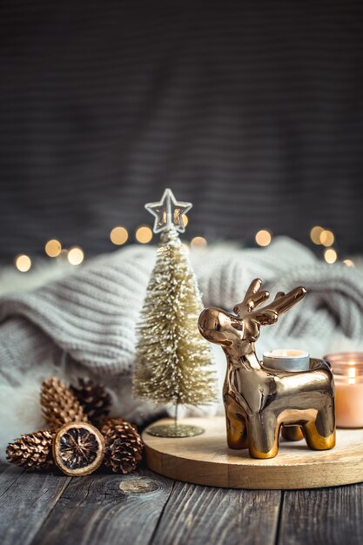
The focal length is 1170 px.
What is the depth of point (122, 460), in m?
0.995
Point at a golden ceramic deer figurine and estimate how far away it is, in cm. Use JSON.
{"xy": [265, 385], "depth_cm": 94.6}
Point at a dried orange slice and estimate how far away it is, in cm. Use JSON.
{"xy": [78, 448], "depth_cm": 99.0}
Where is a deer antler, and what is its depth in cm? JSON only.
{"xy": [270, 308], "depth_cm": 95.2}
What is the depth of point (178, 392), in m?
1.012
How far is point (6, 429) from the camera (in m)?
1.055
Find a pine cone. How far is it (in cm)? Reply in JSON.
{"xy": [59, 404], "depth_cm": 104.9}
